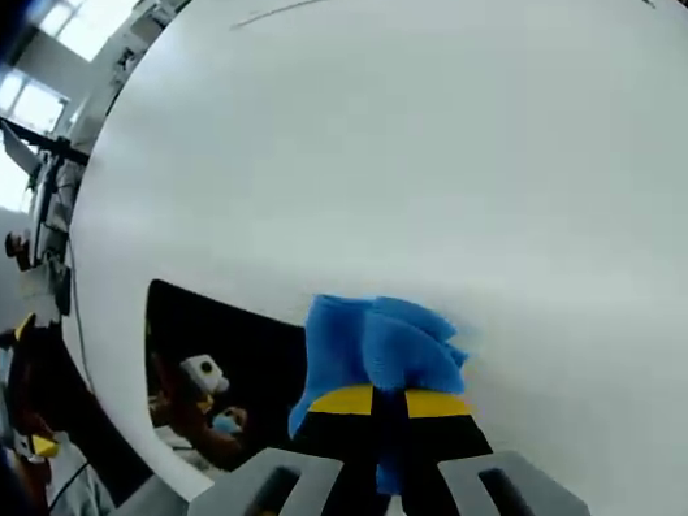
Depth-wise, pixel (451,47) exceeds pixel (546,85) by 27 millimetres.
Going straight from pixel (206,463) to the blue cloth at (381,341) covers 202 millimetres.
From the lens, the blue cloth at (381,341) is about 105 millimetres away.
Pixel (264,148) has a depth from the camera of 182 millimetres.
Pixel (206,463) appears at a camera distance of 161 millimetres.
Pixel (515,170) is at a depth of 125 millimetres.
